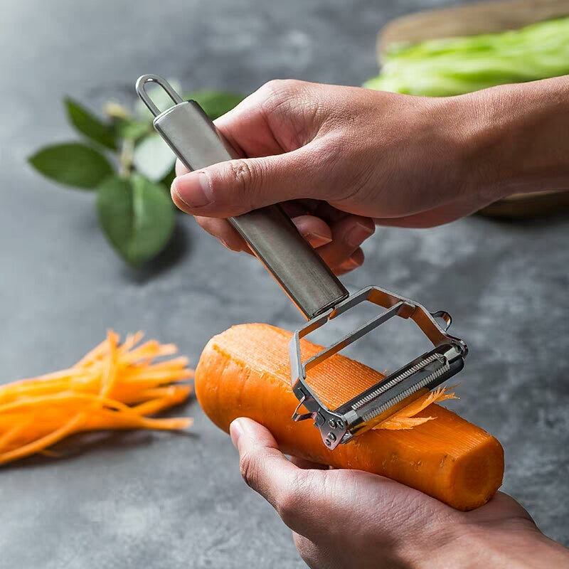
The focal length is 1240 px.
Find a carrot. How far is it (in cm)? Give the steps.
Position in the image: (338, 379)
Edges: (201, 358), (500, 484)
Apparent size = sqrt((500 - 201)^2 + (484 - 358)^2) = 324 px
Physical size: about 13.4 cm
Distance from the camera = focal length * physical size / apparent size = 1240 * 13.4 / 324 = 51.3 cm
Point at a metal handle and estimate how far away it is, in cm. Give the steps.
Position in the image: (252, 224)
Edges: (143, 77), (328, 307)
Apparent size = sqrt((328 - 143)^2 + (307 - 77)^2) = 295 px
Physical size: about 12.3 cm
Distance from the camera = focal length * physical size / apparent size = 1240 * 12.3 / 295 = 51.7 cm
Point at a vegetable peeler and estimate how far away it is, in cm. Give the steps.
Position in the image: (315, 291)
Edges: (141, 77), (406, 405)
Apparent size = sqrt((406 - 141)^2 + (405 - 77)^2) = 422 px
Physical size: about 16.8 cm
Distance from the camera = focal length * physical size / apparent size = 1240 * 16.8 / 422 = 49.4 cm
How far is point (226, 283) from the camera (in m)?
0.707
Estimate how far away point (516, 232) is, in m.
0.721
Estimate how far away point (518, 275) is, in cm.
68.8
